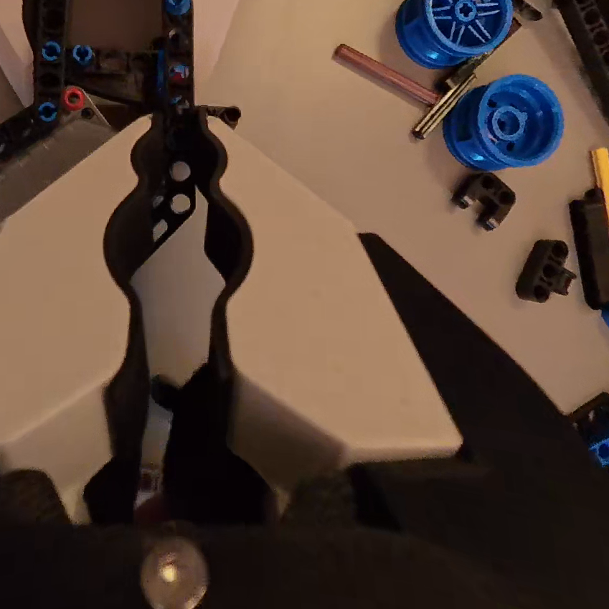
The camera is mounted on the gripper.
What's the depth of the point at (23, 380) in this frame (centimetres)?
about 6.8 centimetres
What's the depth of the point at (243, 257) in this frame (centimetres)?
about 9.3 centimetres
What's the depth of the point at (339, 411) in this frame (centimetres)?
about 7.4 centimetres
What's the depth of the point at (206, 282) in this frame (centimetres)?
about 19.2 centimetres
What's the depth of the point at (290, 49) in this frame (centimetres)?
about 19.0 centimetres
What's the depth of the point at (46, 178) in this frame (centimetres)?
about 13.7 centimetres
